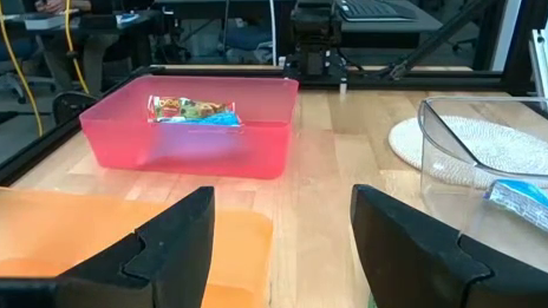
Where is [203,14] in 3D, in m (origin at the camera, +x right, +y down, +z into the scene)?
(-0.202, -0.398, 1.062)

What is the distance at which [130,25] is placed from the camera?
1945 millimetres

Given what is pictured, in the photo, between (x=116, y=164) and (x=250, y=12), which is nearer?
(x=116, y=164)

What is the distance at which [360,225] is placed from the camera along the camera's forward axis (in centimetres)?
10.0

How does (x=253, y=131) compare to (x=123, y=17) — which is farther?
(x=123, y=17)

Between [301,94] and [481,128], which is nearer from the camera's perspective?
[481,128]

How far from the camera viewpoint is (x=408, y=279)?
78mm

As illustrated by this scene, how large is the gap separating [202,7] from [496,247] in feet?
3.116

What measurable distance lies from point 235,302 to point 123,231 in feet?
0.339

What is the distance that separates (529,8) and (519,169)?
0.368m

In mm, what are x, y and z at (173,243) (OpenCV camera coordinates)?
(-19, 16, 69)

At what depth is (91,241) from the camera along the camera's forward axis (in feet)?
1.007

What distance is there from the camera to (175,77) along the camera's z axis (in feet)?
1.945

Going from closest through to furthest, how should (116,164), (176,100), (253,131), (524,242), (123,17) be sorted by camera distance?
(524,242) < (253,131) < (116,164) < (176,100) < (123,17)

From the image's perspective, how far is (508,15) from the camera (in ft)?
2.452

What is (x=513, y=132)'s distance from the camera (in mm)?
548

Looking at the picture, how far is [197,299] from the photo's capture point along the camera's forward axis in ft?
0.284

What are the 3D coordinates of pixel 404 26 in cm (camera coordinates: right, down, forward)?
(34.4, -34.0, 102.2)

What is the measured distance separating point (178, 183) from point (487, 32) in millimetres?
813

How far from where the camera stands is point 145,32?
83.43 inches

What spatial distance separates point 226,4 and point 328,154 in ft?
2.311

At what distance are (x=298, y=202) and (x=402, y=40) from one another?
0.772 metres

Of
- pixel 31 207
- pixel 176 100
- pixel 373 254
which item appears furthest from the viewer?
pixel 176 100
